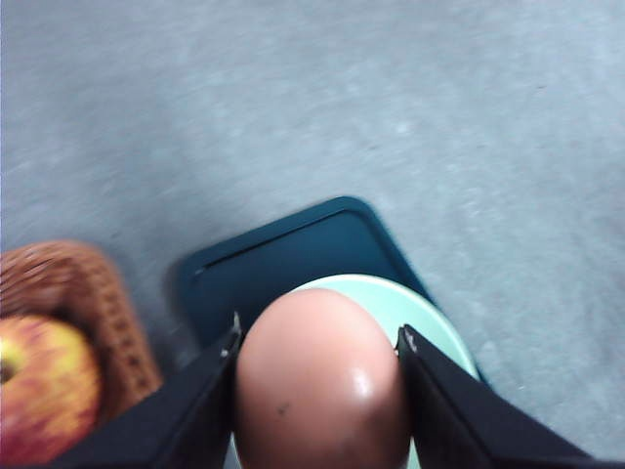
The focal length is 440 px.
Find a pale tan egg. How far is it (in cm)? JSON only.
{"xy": [322, 395], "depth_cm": 9.6}
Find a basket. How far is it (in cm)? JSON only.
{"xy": [65, 280], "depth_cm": 24.8}
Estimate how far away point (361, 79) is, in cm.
45.2
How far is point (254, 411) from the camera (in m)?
0.10
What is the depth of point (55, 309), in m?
0.25
